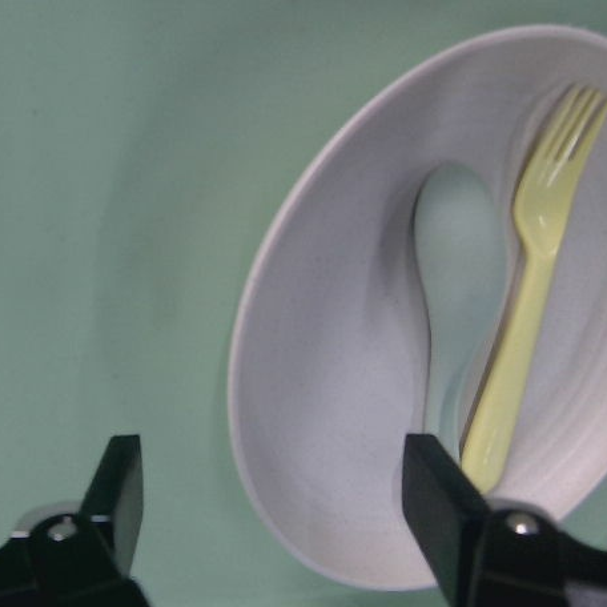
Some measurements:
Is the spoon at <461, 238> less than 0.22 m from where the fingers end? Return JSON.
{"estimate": true}

